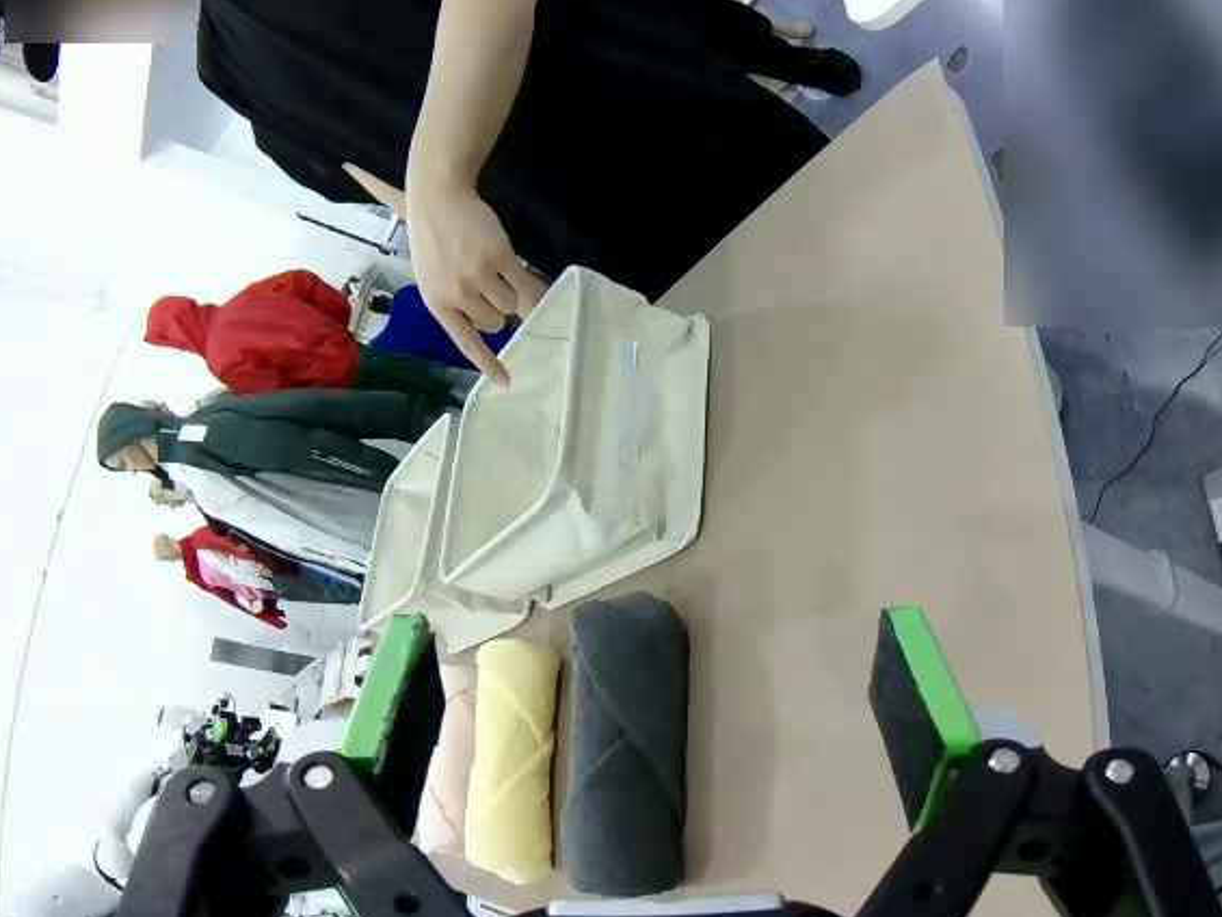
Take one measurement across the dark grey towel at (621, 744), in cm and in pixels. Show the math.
Real span ≈ 7.7 cm
Opposite edges: (573, 743), (684, 746)
Span in the image = √((684 - 573)² + (746 - 743)²) = 111 px
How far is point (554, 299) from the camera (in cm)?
67.5
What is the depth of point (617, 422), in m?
0.589
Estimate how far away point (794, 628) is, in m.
0.478
